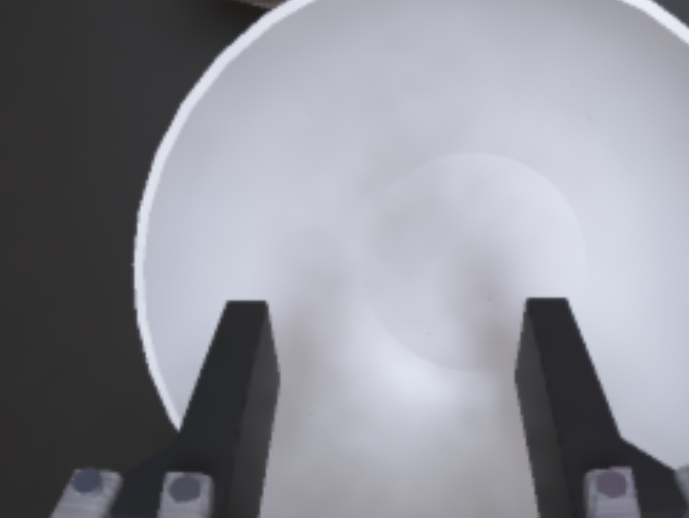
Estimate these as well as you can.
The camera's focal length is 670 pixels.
<question>Do you think point column 401, row 442 or point column 144, row 427 is closer to the camera?</question>
<answer>Closer: point column 401, row 442</answer>
<question>Find the distance between the bowl at column 435, row 230 and the camera. I need it in centimeters.</question>
<answer>It's 21.3 cm away.</answer>
<question>So how far away from us is point column 438, row 247 in this picture? I need it in centimeters.</question>
<answer>Roughly 21.5 cm from the viewpoint.</answer>
